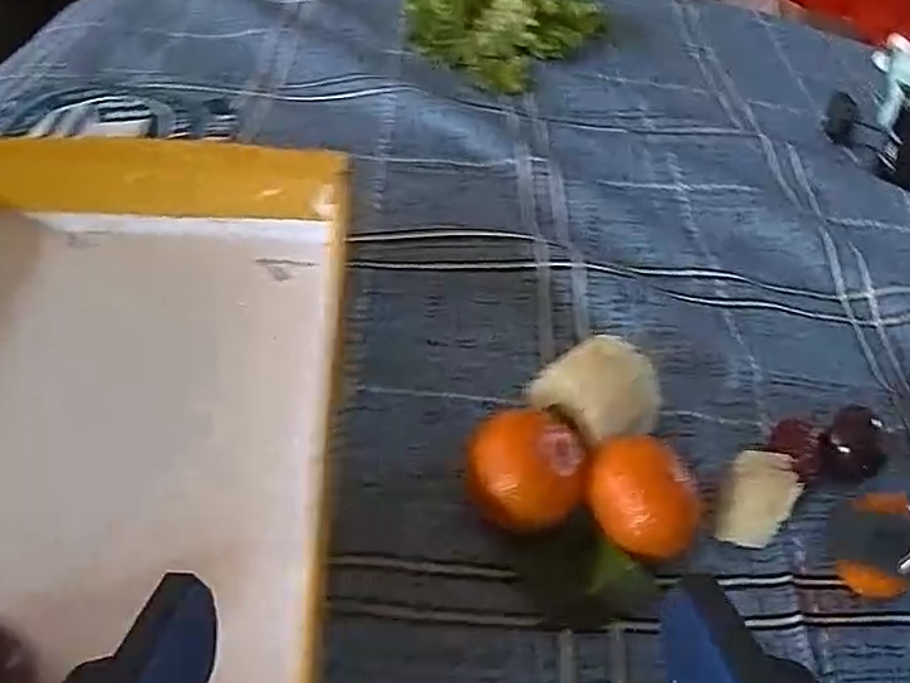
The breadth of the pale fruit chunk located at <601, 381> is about 3.8 cm.
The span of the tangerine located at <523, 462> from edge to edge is 3.5 cm.
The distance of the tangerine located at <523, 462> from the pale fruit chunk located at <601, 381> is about 4.0 cm.
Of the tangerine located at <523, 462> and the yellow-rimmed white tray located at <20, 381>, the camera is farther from the yellow-rimmed white tray.
